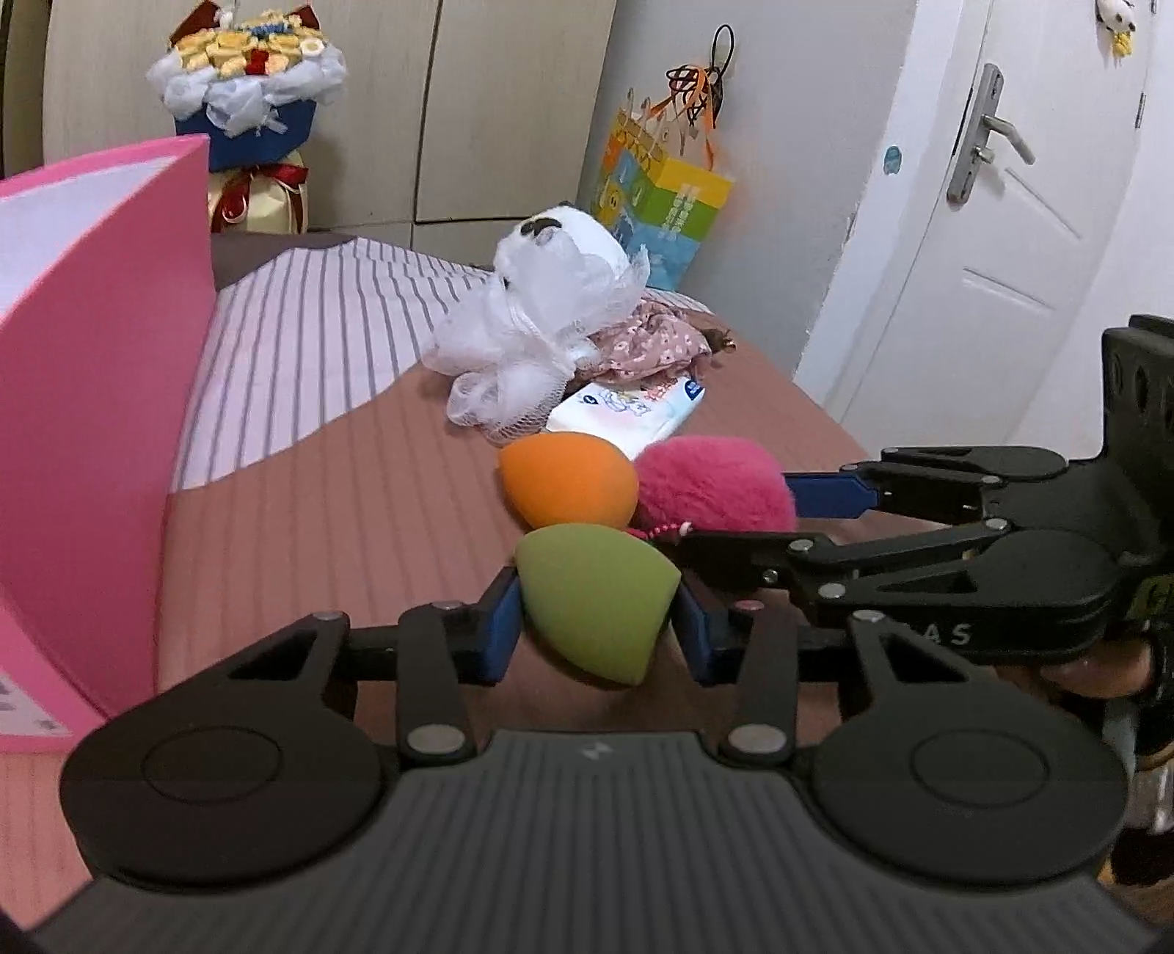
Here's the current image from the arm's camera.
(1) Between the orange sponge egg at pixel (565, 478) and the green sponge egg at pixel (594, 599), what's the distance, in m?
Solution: ~0.057 m
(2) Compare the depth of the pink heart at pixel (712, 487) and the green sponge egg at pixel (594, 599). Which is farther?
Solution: the pink heart
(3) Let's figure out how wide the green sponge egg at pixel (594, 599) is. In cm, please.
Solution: ~4.1 cm
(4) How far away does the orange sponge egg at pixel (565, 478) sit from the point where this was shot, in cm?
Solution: ~17.9 cm
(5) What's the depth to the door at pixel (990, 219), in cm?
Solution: ~60.6 cm
